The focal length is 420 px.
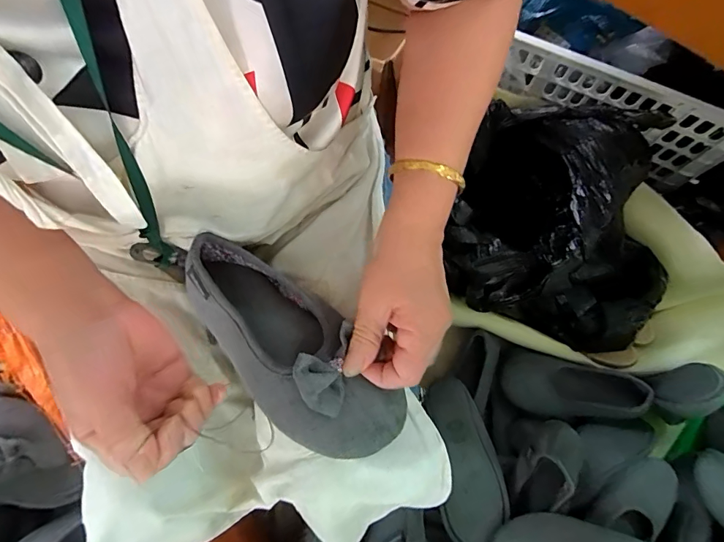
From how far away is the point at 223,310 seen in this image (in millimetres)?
353

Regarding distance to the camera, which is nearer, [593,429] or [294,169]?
[294,169]

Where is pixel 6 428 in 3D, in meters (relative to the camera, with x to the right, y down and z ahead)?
(-0.437, 0.194, 0.513)

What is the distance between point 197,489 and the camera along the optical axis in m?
0.382

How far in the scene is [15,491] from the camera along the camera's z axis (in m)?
0.550

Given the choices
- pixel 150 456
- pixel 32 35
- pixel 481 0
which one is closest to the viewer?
pixel 32 35

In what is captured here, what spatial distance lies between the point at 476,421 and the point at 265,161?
0.537m

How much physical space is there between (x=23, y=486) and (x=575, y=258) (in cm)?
79.8

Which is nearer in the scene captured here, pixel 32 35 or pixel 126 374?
pixel 32 35

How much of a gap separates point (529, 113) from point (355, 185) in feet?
1.559

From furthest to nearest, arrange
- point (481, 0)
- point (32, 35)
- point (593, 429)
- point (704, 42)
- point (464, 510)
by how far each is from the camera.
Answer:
point (593, 429), point (464, 510), point (704, 42), point (481, 0), point (32, 35)

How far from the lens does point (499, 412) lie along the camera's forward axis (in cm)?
72.3

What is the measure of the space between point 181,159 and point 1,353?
17.73 inches

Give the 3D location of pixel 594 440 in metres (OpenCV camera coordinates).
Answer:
(0.374, 0.272, 0.671)

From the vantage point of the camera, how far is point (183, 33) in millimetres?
180

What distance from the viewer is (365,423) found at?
0.307 m

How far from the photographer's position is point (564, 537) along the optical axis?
57.3 cm

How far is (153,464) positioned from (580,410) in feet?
2.160

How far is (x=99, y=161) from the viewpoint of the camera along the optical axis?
0.754 feet

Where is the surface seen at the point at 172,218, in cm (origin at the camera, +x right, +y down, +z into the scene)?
(-15.4, -4.3, 33.9)

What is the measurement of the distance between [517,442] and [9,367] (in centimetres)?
73.5

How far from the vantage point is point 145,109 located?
21.9cm

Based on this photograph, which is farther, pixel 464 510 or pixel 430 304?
pixel 464 510
